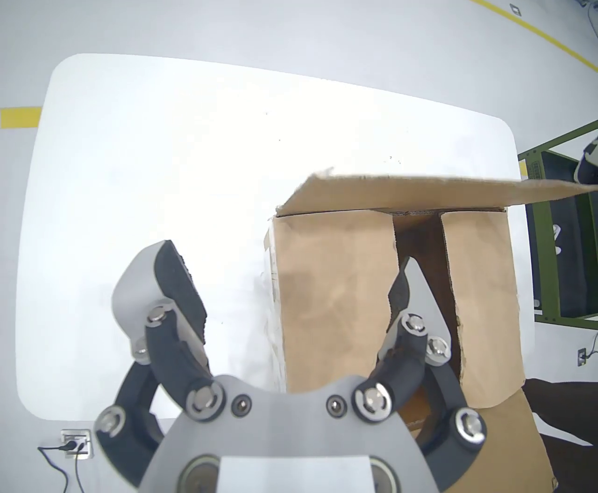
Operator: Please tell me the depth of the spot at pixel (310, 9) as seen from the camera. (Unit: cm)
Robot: about 118.1 centimetres
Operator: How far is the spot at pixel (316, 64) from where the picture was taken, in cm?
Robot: about 114.3 centimetres
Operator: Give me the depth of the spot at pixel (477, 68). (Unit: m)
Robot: about 1.432 metres
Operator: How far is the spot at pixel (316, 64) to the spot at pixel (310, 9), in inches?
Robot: about 15.2 inches
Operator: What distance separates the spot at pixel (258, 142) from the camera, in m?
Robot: about 0.387 metres
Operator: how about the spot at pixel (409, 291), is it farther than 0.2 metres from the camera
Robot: nope
